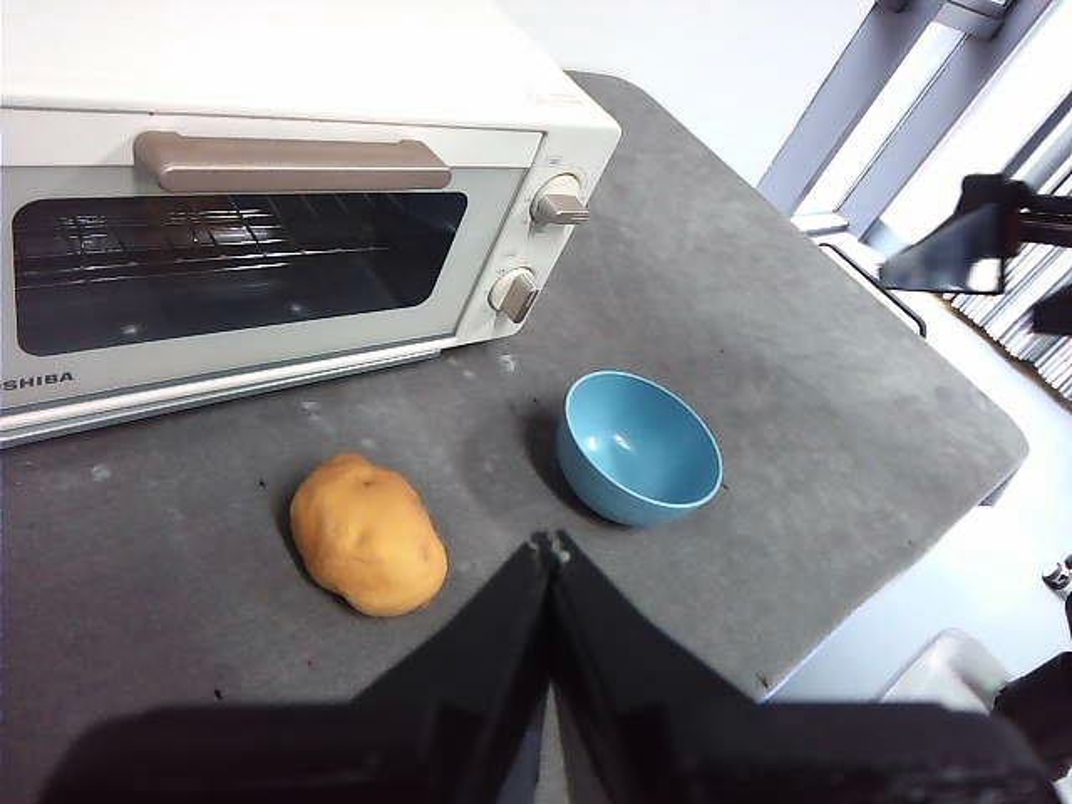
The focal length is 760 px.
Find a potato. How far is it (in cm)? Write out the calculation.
Location: (365, 533)
Opposite edges: (327, 459), (402, 614)
Size in the image = √((402 - 327)² + (614 - 459)²) = 172 px
True size ≈ 9.0 cm
Distance = focal length · true size / size in the image = 760 · 9.0 / 172 = 39.8 cm
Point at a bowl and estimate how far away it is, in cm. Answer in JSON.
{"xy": [637, 446], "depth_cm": 56.9}
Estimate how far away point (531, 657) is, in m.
0.101
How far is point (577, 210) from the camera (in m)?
0.476
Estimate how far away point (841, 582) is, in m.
0.582
